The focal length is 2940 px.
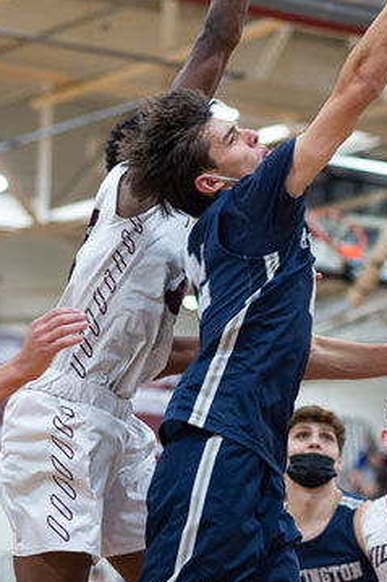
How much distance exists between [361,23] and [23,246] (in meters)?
26.3

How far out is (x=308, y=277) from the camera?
8.60m

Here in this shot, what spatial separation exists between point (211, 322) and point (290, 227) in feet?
1.27

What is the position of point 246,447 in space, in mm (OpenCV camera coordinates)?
(150, 440, 8272)

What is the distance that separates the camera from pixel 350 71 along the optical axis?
8119mm

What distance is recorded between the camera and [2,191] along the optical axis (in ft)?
116

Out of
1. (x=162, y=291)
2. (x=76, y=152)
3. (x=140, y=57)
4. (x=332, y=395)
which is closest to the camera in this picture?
(x=162, y=291)

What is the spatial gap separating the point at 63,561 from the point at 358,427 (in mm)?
38329

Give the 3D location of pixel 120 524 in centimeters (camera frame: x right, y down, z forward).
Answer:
(-23, 74, 933)

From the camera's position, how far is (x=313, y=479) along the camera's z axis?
1227 centimetres

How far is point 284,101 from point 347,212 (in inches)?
74.3

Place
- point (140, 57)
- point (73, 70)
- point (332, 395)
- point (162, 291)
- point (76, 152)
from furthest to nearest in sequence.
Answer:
point (332, 395) → point (76, 152) → point (73, 70) → point (140, 57) → point (162, 291)

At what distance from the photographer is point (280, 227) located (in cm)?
825

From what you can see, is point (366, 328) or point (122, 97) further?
point (366, 328)

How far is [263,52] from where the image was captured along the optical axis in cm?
3431

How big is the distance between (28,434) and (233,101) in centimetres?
2209

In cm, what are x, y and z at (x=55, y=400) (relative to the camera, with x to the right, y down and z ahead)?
(-43, 34, 928)

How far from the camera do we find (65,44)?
25.3 meters

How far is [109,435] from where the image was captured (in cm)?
924

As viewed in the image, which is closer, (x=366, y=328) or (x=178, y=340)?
(x=178, y=340)

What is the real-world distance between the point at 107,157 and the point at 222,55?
77cm

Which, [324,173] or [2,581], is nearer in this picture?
[324,173]

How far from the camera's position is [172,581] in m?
8.15
